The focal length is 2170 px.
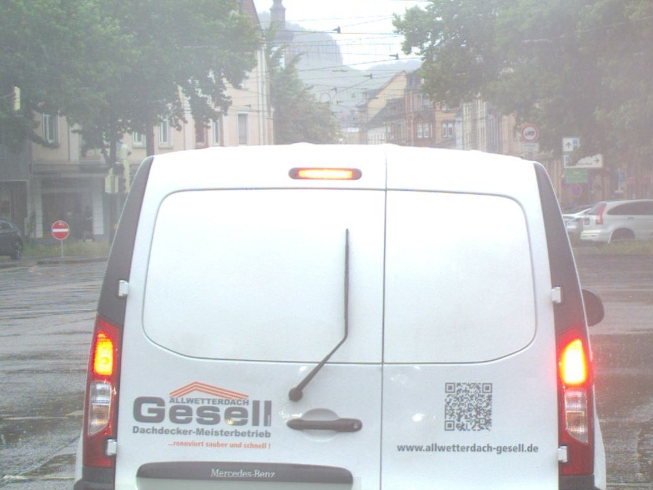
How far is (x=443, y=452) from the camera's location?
6819 mm

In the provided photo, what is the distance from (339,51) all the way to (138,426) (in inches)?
52.9

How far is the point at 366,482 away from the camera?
6826 millimetres

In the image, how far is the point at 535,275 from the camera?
6856 mm

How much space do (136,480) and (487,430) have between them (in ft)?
3.67

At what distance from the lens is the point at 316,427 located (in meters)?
6.85

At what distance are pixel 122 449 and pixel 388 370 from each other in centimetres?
89

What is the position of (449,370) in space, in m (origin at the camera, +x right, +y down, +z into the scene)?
(0.39, 0.39, 6.83)

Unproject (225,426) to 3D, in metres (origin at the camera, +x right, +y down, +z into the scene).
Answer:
(-0.32, 0.57, 6.90)

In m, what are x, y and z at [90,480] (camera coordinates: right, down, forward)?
(-0.75, 0.74, 6.91)

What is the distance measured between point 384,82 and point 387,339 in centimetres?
80

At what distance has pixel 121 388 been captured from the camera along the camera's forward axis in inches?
273

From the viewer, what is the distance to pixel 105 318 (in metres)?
6.92

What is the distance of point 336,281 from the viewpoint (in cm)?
689

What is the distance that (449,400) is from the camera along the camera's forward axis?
684 centimetres

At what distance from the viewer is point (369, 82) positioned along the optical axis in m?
6.88

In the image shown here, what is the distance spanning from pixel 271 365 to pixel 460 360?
595 millimetres

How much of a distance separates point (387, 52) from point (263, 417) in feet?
4.01
